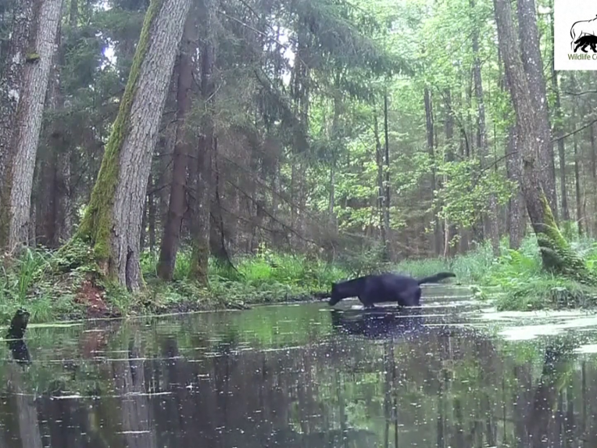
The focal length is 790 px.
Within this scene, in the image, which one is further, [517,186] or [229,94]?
[517,186]

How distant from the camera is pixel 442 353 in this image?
500 centimetres

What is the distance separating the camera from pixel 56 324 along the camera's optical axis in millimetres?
9186

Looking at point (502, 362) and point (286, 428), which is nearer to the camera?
point (286, 428)

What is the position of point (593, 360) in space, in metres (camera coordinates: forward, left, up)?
(4.27, -1.60, -0.74)

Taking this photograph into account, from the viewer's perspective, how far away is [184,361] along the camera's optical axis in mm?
5234

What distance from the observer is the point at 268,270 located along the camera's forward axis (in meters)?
17.2

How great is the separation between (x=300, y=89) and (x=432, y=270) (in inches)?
443

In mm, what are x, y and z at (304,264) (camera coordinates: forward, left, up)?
(15859, -118, -819)

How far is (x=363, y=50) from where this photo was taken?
1504 centimetres

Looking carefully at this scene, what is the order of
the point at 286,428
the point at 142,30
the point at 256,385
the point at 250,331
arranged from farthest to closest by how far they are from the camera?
the point at 142,30, the point at 250,331, the point at 256,385, the point at 286,428

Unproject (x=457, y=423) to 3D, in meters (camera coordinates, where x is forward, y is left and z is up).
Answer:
(2.88, -0.58, -0.73)

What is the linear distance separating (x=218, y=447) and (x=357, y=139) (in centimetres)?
3509

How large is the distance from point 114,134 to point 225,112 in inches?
101

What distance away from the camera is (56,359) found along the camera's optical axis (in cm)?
559

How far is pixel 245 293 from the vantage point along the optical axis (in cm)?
1504

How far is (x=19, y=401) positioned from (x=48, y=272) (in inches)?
268

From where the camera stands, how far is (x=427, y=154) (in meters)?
37.4

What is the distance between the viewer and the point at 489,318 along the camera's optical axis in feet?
25.6

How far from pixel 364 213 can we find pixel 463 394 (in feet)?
118

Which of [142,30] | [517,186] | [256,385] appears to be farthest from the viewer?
[517,186]

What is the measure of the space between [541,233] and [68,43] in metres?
12.2

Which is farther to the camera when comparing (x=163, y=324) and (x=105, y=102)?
(x=105, y=102)
